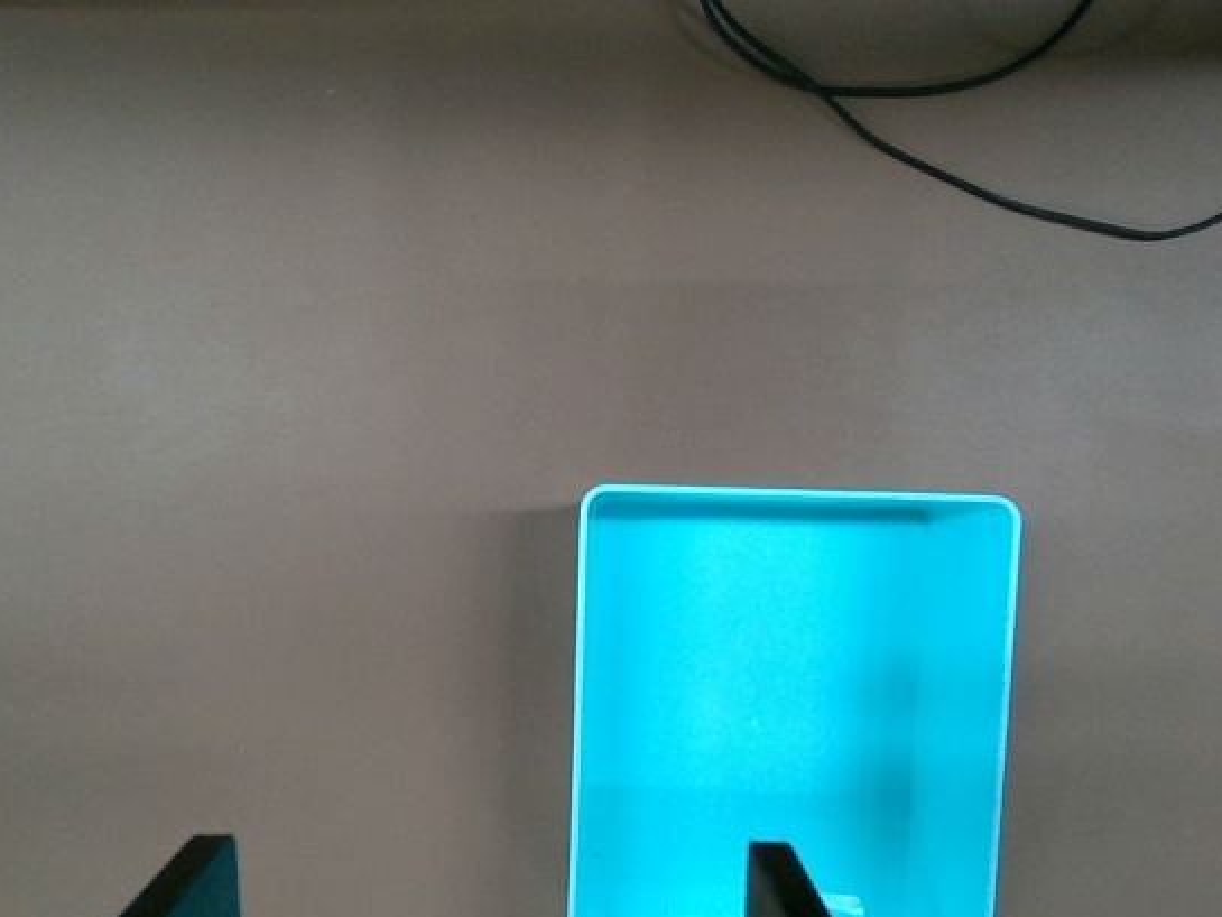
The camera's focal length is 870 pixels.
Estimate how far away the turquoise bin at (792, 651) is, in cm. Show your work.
Real size ~ 26.2 cm
Edge pixels: (575, 760), (1001, 774)
Apparent size = sqrt((1001 - 575)**2 + (774 - 760)**2) = 426 px
Depth = focal length * real size / apparent size = 870 * 26.2 / 426 = 53.5 cm
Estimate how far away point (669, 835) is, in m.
0.589
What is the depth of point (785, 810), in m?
0.585
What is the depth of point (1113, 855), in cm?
58.2
